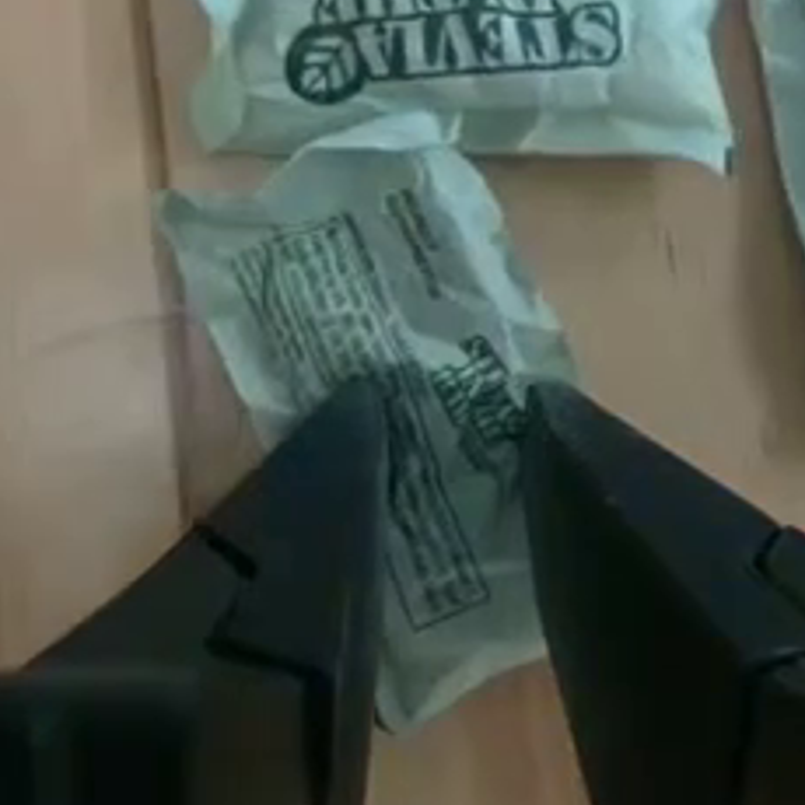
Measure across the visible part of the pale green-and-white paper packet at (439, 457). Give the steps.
Physical size ≈ 5.3 cm
Opposite edges: (302, 155), (533, 661)
Size in pixels = √((533 - 302)² + (661 - 155)²) = 556 px
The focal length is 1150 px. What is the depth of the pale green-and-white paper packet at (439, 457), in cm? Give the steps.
Depth = focal length · physical size / size in pixels = 1150 · 5.3 / 556 = 11.0 cm
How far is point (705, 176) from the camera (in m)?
0.115
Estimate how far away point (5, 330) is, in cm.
11.2
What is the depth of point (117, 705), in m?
0.036
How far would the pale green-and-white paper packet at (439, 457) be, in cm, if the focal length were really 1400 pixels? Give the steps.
Depth = focal length · physical size / size in pixels = 1400 · 5.3 / 556 = 13.3 cm
